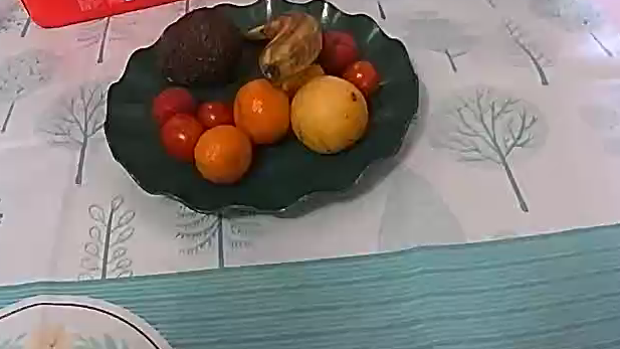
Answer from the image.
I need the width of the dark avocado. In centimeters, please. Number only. 7.0
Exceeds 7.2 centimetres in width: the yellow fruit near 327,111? No
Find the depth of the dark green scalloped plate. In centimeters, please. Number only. 43.1
